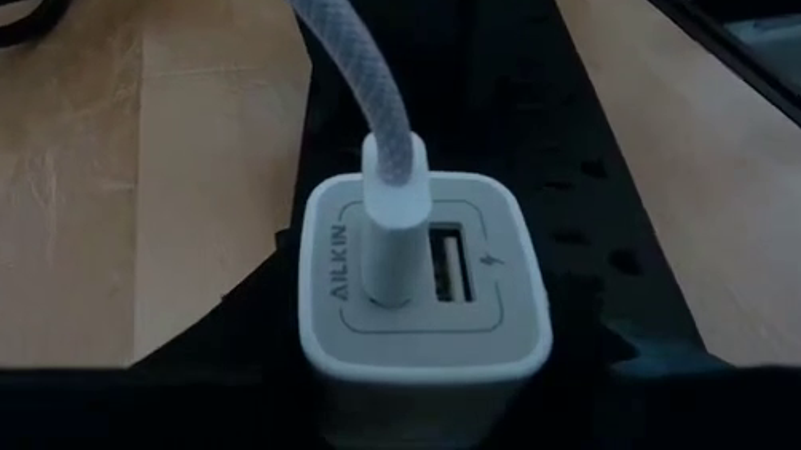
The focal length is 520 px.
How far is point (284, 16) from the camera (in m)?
0.298
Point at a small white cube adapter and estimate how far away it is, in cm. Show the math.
Location: (425, 319)
Opposite edges: (298, 295), (545, 289)
Apparent size = √((545 − 298)² + (295 − 289)²) = 247 px
Real size ≈ 3.4 cm
Distance = focal length × real size / apparent size = 520 × 3.4 / 247 = 7.2 cm
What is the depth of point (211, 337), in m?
0.064
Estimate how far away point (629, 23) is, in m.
0.277
